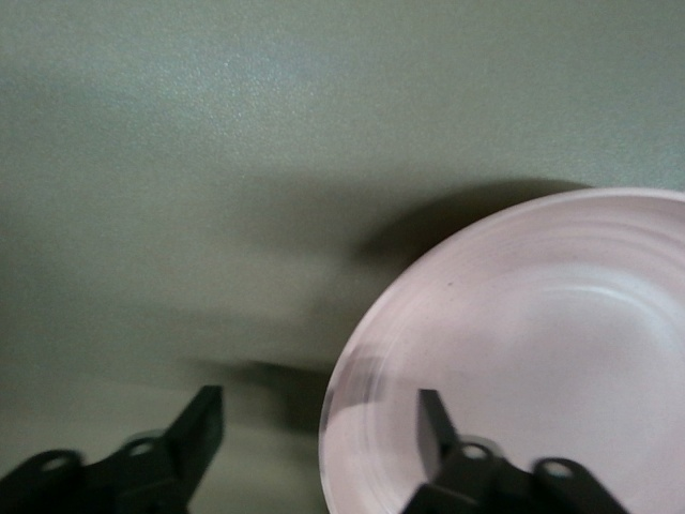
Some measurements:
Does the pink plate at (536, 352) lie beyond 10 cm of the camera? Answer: yep
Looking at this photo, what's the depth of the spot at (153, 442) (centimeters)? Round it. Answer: 11 cm
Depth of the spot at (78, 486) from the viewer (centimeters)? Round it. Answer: 10 cm
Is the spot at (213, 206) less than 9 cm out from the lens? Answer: nope
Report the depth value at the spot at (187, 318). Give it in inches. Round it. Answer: 7 in
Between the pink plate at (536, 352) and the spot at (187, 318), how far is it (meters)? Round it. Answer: 0.15 m
